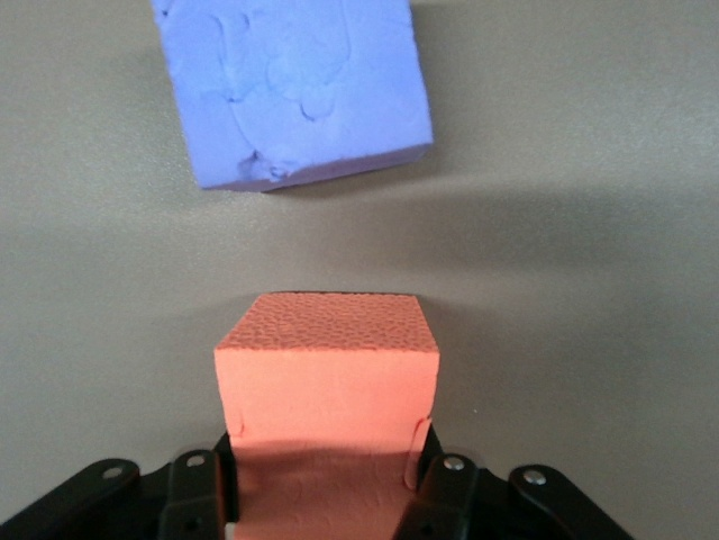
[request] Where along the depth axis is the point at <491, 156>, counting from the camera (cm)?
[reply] 16
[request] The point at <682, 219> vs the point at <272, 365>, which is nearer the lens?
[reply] point at <272, 365>
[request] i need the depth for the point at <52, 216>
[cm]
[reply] 17
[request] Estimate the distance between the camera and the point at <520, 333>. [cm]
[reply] 17
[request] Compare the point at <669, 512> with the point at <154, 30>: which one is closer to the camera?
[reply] point at <154, 30>
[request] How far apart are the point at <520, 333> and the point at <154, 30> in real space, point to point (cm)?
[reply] 18
